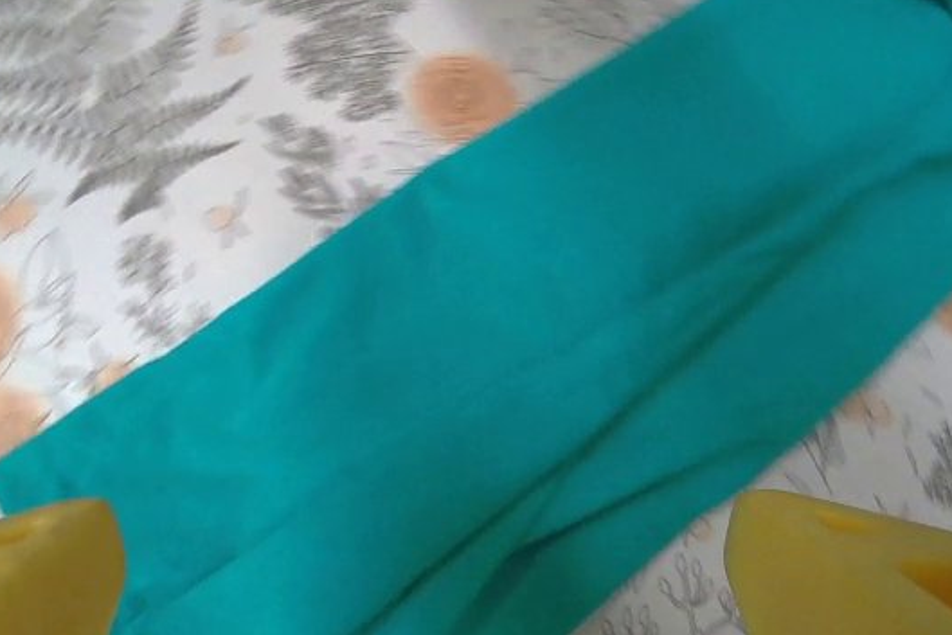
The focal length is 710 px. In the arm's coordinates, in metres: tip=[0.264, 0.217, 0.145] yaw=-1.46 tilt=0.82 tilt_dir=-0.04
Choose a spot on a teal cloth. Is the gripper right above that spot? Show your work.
Teal cloth: pixel (398, 470)
Spot straight below the gripper: (360, 533)
Gap right in the image ≈ 0.012 m
Gap up in the image ≈ 0.018 m
Image right, in the arm's axes = (cos(yaw), sin(yaw)) = (cos(-1.46), sin(-1.46)) = (0.111, -0.994)
Image up, in the arm's axes = (-sin(yaw), cos(yaw)) = (0.994, 0.111)
Move = gap right × image right + gap up × image up = 0.012 × (0.111, -0.994) + 0.018 × (0.994, 0.111) = (0.019, -0.010) m
New position = tip + move = (0.264, 0.217) + (0.019, -0.010) = (0.283, 0.207) m
Distance to move = √(0.019² + (-0.010)²) = 0.021 m
Lined up (within 0.02 m)? 0.021 ≥ 0.02, so no
